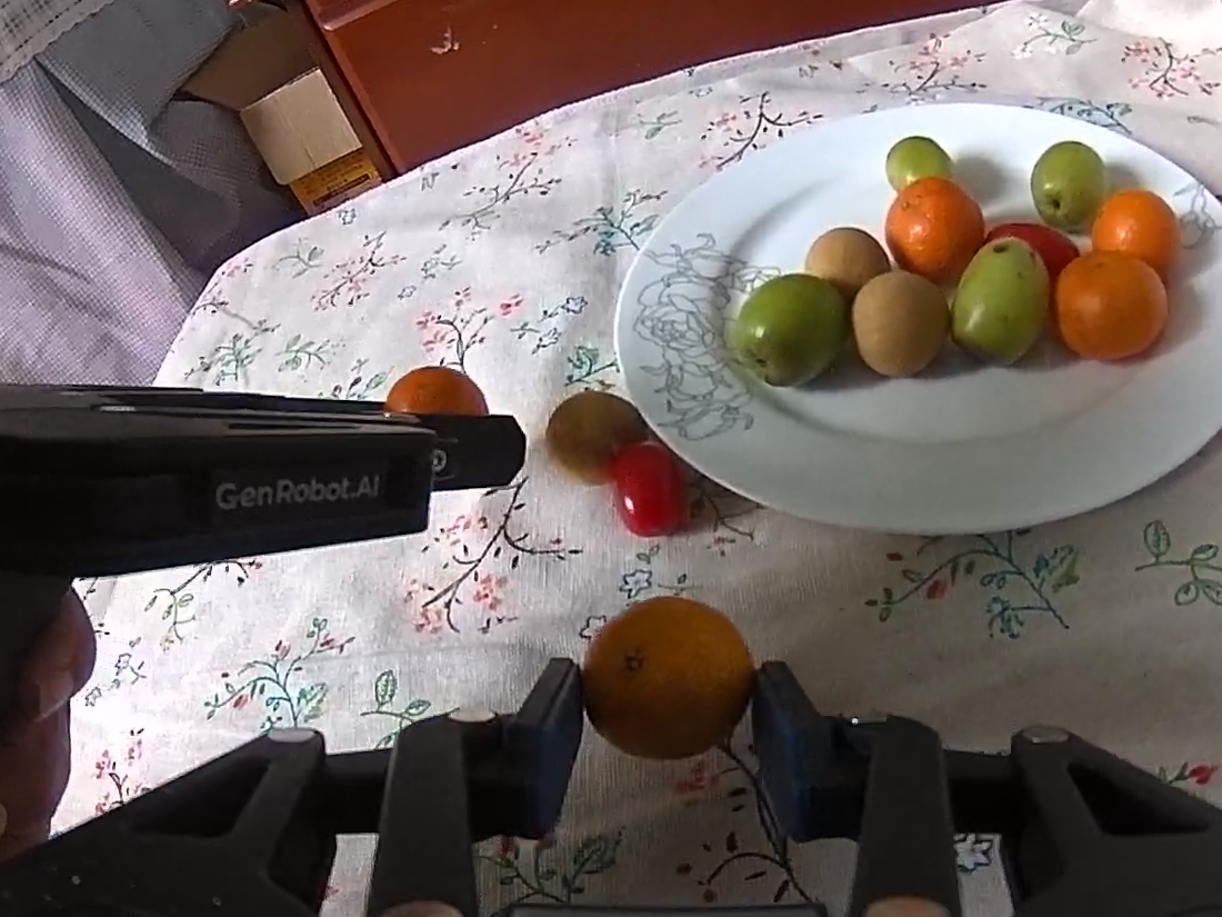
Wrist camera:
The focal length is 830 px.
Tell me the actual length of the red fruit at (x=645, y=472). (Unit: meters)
0.027
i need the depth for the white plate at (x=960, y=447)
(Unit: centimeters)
20.3
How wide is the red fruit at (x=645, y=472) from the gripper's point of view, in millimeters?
19
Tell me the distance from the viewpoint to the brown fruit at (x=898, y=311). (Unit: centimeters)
21.4
